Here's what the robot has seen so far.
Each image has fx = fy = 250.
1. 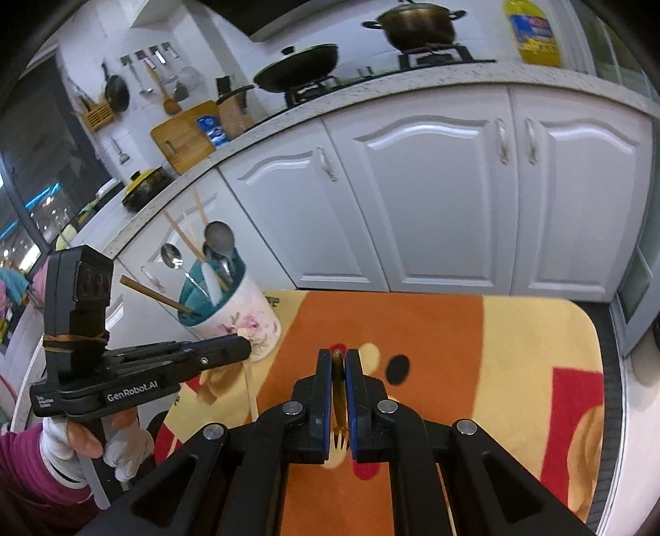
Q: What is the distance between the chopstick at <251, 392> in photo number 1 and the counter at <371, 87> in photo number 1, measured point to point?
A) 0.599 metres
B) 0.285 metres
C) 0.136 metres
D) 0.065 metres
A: A) 0.599 metres
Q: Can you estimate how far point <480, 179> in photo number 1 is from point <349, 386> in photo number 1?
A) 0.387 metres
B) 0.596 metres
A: B) 0.596 metres
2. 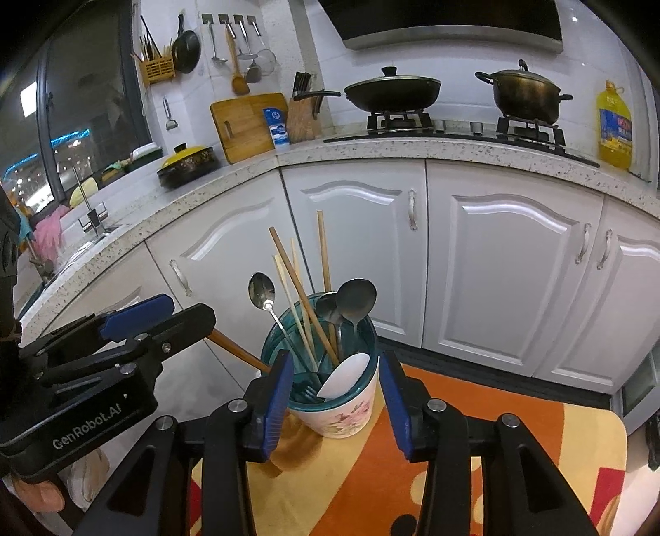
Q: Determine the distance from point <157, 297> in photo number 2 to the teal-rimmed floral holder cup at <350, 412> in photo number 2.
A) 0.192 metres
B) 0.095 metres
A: A) 0.192 metres
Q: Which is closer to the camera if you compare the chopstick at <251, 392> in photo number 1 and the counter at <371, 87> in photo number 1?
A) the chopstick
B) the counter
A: A) the chopstick
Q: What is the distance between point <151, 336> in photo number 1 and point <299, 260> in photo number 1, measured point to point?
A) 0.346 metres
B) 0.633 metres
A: B) 0.633 metres
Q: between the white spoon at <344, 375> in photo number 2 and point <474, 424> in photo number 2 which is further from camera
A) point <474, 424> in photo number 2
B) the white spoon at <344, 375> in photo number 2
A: B) the white spoon at <344, 375> in photo number 2
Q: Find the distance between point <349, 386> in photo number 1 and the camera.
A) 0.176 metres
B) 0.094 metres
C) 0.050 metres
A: B) 0.094 metres
